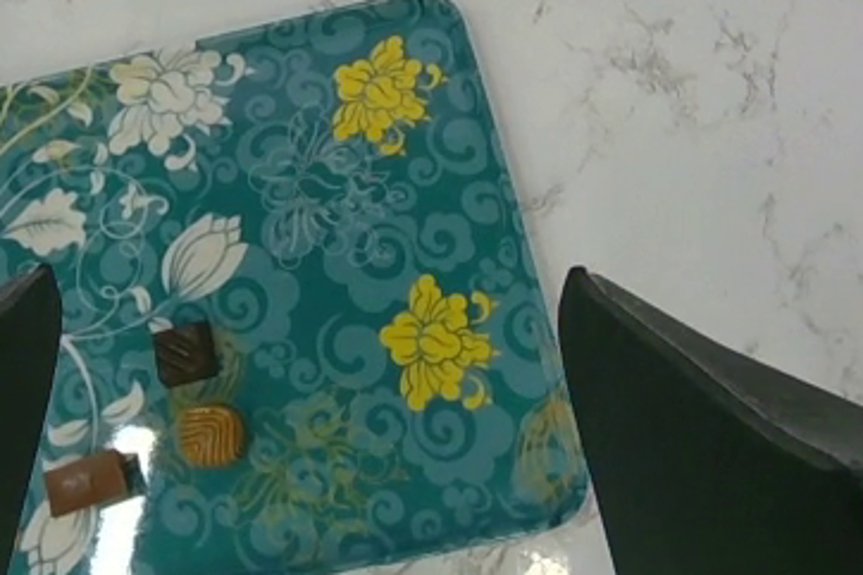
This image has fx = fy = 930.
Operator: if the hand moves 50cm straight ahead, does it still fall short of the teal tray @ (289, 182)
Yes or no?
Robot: No.
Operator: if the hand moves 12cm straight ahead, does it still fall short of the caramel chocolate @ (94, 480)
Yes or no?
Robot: No.
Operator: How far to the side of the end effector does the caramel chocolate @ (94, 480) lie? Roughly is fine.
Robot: For the caramel chocolate @ (94, 480): 0.10m to the left.
